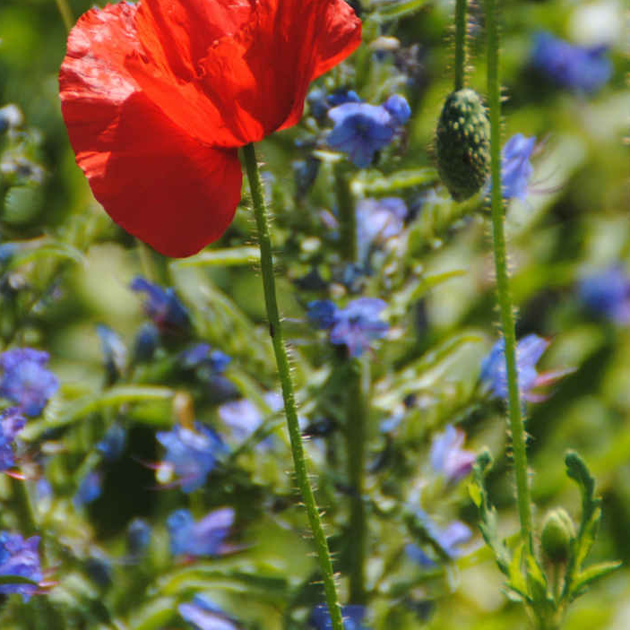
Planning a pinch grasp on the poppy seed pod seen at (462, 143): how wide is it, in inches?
It's about 0.4 inches across.
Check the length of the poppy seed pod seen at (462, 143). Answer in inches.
Probably 0.8 inches.
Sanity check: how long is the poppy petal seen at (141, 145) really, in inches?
I make the poppy petal seen at (141, 145) about 1.8 inches.
